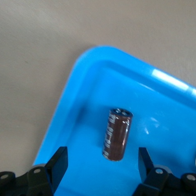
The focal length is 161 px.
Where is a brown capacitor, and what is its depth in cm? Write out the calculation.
Location: (117, 134)
Edge pixels: (111, 161), (122, 108)
Size in pixels = √((122 - 111)² + (161 - 108)²) = 54 px
True size ≈ 6.7 cm
Distance from the camera = focal length × true size / size in pixels = 161 × 6.7 / 54 = 20.0 cm
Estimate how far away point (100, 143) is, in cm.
22.7
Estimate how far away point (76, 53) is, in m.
0.20
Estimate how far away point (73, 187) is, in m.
0.24
